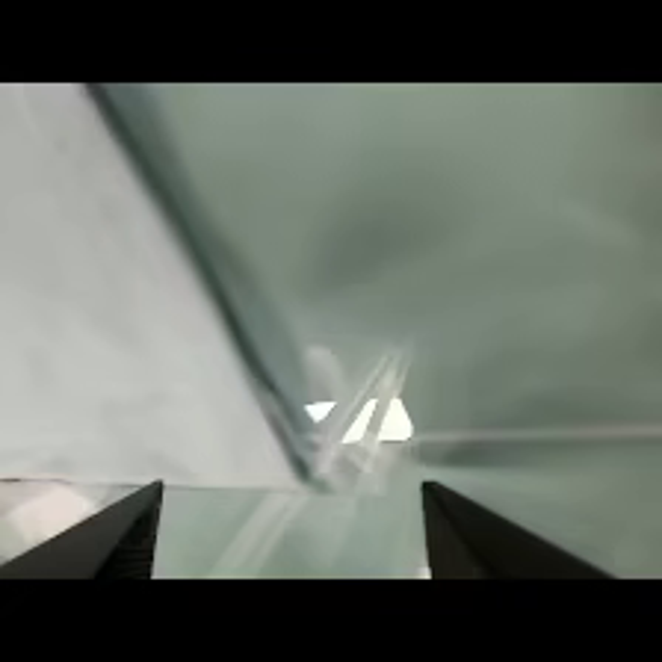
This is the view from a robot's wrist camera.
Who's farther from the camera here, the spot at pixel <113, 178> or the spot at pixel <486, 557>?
spot at pixel <113, 178>
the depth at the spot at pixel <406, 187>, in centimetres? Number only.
14.5
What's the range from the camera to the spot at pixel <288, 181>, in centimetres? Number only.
15.7
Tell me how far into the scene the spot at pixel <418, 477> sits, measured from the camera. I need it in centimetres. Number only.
19.2
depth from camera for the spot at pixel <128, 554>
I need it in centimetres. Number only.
16.3
